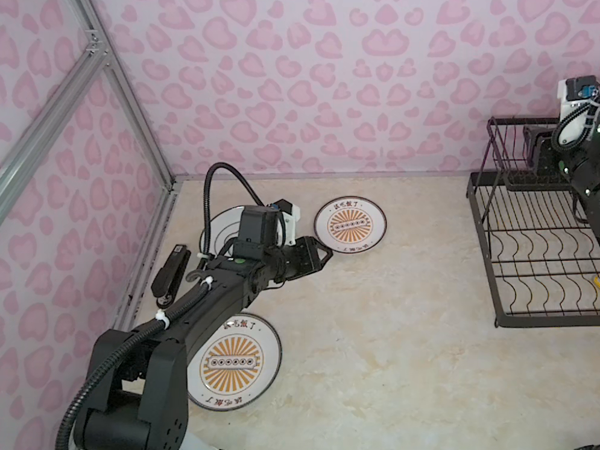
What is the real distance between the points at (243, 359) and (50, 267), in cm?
39.6
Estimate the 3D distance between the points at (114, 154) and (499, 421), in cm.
99.0
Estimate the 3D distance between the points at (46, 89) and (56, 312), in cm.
40.6
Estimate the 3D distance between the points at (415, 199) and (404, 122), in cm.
20.1
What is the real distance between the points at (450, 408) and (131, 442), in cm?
58.3
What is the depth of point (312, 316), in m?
0.989
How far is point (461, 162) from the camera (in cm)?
125.2
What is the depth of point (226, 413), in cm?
83.9
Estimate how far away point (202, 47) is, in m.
0.986
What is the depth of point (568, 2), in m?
0.919
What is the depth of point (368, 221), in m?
1.127
